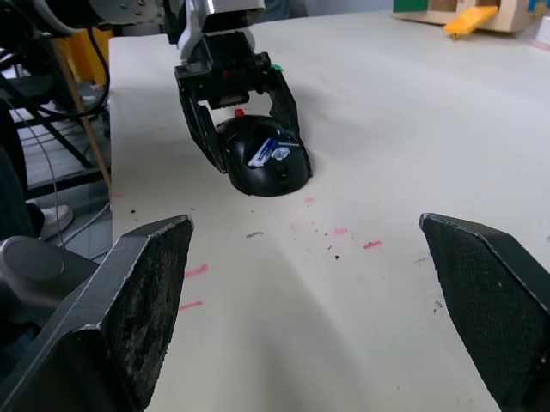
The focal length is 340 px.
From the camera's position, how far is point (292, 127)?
0.262 metres

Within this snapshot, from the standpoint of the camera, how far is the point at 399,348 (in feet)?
0.437

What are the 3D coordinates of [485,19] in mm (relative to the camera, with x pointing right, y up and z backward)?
(347, 304, -541)

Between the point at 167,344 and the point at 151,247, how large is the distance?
25 millimetres

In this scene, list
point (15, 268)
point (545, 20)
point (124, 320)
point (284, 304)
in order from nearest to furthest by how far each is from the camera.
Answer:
point (124, 320) → point (284, 304) → point (15, 268) → point (545, 20)

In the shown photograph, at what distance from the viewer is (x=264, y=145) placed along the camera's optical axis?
0.769 ft

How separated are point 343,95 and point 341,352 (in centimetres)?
30.0

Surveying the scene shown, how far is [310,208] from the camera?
213mm

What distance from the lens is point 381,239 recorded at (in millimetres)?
186

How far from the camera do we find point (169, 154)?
0.281m

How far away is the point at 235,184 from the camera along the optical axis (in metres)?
0.236

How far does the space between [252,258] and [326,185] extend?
0.272 feet

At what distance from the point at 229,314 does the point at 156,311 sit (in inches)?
3.22

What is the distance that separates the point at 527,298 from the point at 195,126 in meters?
0.230

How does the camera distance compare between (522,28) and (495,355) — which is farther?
(522,28)

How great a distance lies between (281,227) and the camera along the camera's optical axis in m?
0.199

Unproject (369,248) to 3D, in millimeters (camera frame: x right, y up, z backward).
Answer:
(51, -24, -181)

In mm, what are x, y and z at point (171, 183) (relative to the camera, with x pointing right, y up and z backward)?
(-75, 16, -246)

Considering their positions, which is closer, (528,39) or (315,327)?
(315,327)

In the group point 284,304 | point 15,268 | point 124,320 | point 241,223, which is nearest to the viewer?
point 124,320

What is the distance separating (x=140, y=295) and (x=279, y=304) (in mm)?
96

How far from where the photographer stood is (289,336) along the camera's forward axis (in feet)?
0.462
